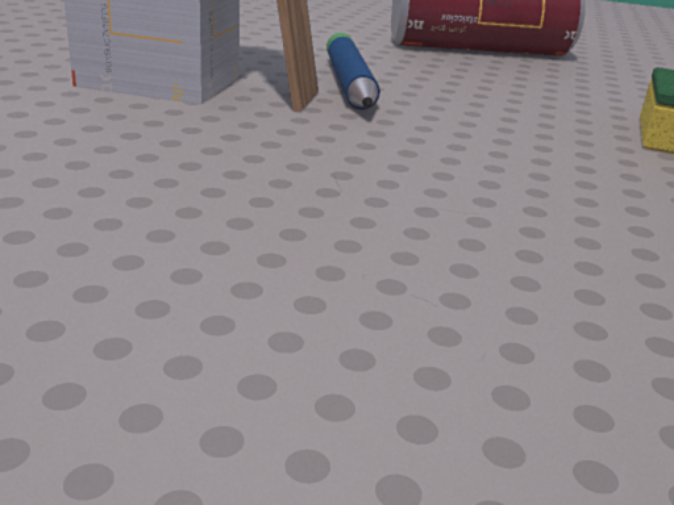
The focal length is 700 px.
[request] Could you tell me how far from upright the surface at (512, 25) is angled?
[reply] 6 deg
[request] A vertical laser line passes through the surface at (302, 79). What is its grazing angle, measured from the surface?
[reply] 10 deg
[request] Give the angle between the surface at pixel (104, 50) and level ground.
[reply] 90 deg
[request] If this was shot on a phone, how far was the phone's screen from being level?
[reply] 62 deg
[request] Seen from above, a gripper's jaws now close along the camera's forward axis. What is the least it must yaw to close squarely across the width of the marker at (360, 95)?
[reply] 84 deg
